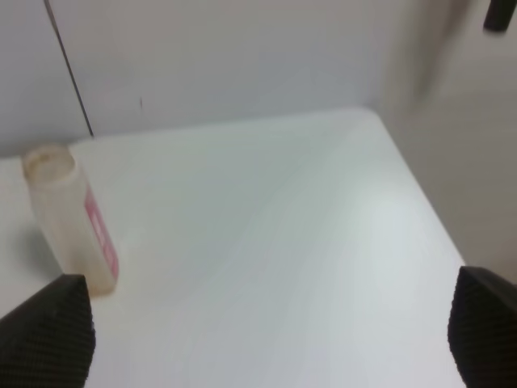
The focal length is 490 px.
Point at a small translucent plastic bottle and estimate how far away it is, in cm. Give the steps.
Location: (65, 209)
Edges: (43, 231), (98, 210)
Size in the image = √((98 − 43)² + (231 − 210)²) = 59 px
Actual size ≈ 4.8 cm
Depth = focal length × actual size / size in the image = 490 × 4.8 / 59 = 39.9 cm
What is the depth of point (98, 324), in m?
0.44
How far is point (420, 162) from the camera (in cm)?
80.8
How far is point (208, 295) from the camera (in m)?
0.46
